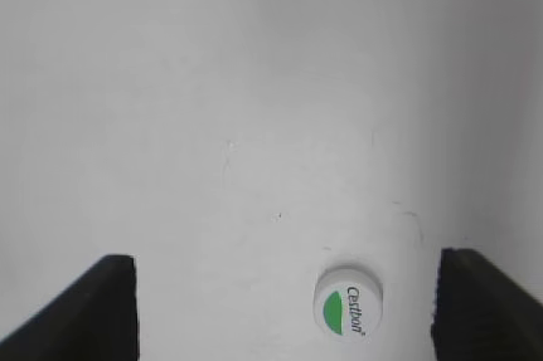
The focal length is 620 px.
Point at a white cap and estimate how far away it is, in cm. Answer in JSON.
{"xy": [348, 299], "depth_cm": 28.0}
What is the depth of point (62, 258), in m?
0.298
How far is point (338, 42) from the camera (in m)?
0.262
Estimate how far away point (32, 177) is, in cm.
28.9
